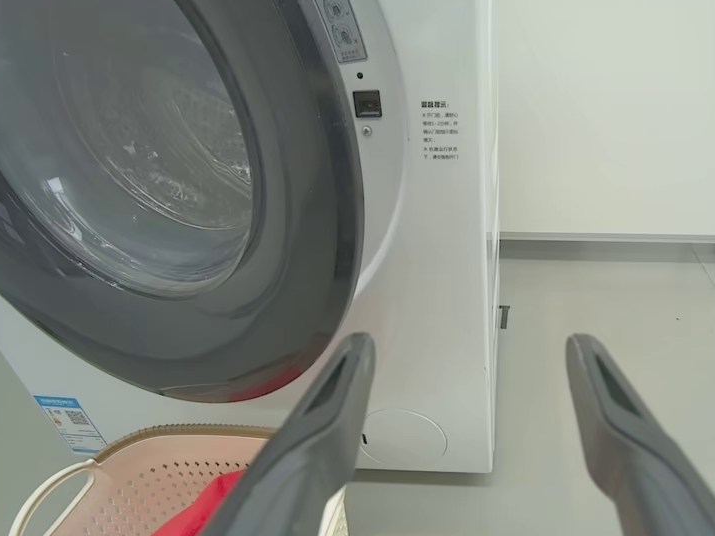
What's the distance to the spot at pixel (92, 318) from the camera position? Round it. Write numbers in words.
Fifty-two centimetres.
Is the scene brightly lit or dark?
The scene is brightly and fairly evenly lit.
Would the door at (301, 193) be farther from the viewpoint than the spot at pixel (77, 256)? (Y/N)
N.
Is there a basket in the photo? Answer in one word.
Yes
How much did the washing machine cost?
The photo doesn't show what the washing machine cost, so I can't tell.
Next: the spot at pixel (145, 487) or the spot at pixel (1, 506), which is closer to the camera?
The spot at pixel (145, 487).
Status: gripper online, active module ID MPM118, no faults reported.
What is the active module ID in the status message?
The active module ID is MPM118.
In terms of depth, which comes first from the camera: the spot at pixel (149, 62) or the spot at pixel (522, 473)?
The spot at pixel (149, 62).
